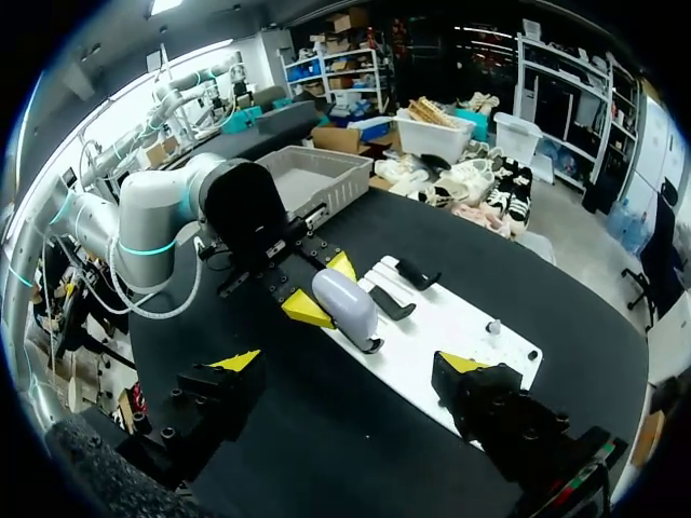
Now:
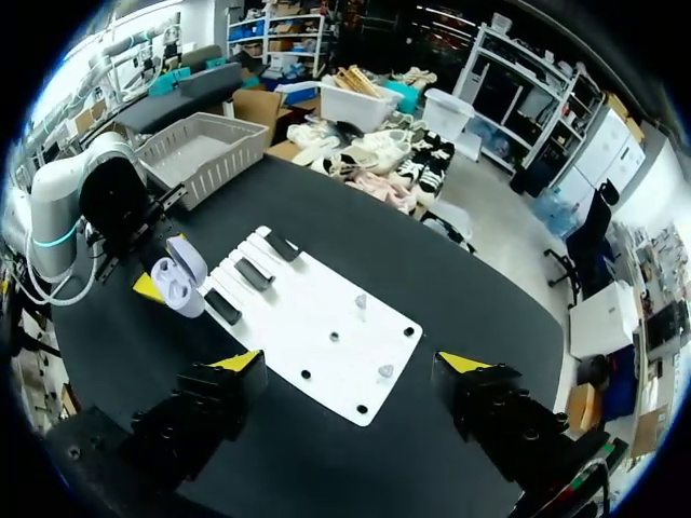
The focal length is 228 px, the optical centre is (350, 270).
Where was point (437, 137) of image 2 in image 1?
[515, 163]
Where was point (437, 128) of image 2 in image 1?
[513, 154]
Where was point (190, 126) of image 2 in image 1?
[283, 159]
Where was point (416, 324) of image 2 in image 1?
[537, 348]
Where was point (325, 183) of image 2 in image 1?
[437, 215]
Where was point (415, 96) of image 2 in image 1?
[484, 122]
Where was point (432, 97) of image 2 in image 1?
[501, 122]
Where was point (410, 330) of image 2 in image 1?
[534, 354]
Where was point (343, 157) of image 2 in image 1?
[437, 189]
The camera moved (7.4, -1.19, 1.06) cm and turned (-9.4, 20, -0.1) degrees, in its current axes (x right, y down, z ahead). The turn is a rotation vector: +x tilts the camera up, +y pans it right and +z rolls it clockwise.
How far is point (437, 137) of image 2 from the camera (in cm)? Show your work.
Same point in image 1: (515, 163)
Lens distortion: too large to triangulate
Depth ≈ 93.3 cm
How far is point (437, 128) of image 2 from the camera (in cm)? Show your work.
Same point in image 1: (513, 154)
Lens distortion: too large to triangulate
Depth ≈ 108.3 cm
